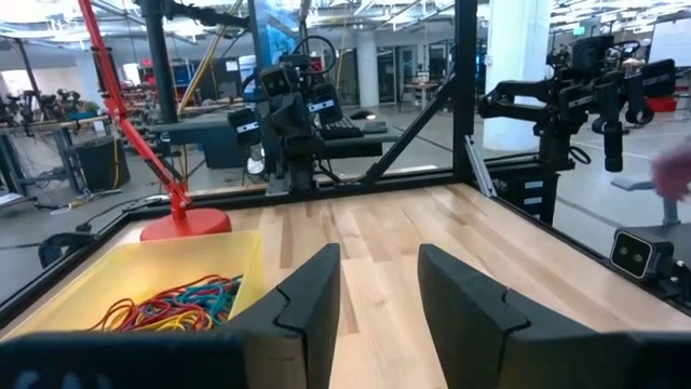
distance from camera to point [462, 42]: 63 centimeters
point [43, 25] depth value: 309 centimeters
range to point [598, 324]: 29 centimeters
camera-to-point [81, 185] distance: 317 centimeters
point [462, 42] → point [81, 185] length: 368 centimeters
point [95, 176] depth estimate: 312 centimeters
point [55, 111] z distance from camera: 320 centimeters
